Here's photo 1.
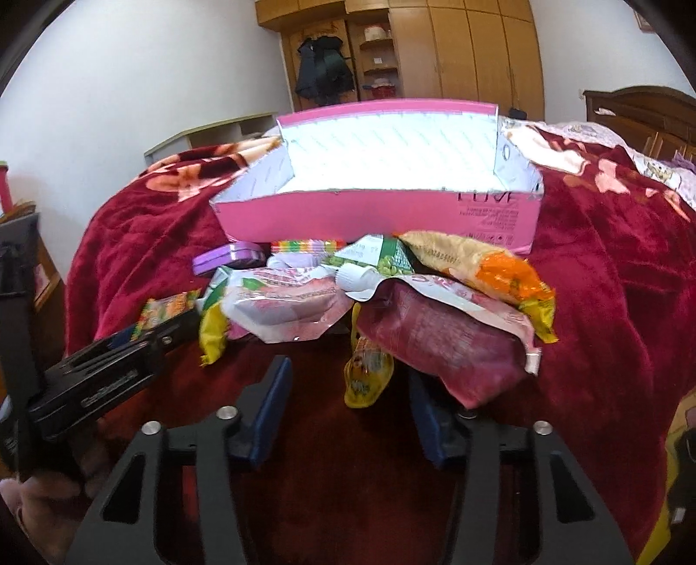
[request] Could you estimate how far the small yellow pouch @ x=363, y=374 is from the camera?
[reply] 11 cm.
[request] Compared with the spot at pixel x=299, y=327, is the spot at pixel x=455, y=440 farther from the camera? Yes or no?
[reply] No.
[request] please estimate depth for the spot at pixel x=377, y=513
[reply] 8 cm.
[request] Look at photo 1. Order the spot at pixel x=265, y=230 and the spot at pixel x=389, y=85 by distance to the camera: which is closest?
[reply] The spot at pixel x=265, y=230.
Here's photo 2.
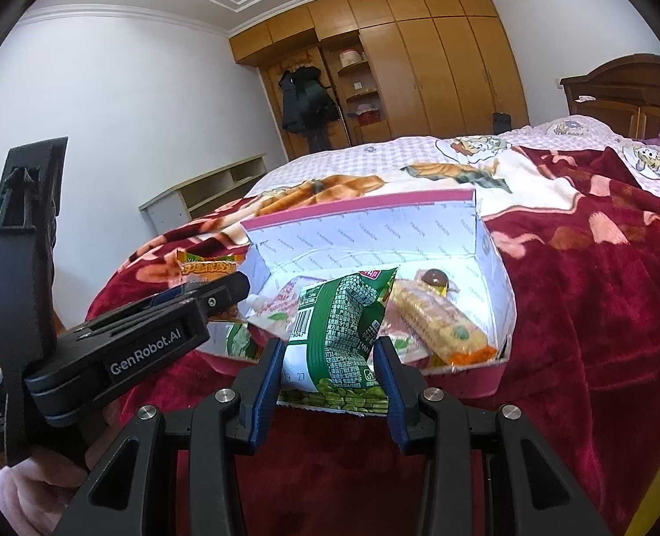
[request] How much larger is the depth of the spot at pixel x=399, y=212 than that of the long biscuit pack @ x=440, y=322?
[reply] 9 cm.
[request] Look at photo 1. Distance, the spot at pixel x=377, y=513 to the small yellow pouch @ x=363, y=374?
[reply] 6 cm.
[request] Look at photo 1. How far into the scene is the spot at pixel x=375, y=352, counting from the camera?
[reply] 11 cm.
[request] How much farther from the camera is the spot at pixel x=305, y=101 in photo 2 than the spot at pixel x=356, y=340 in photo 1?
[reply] 264 cm.
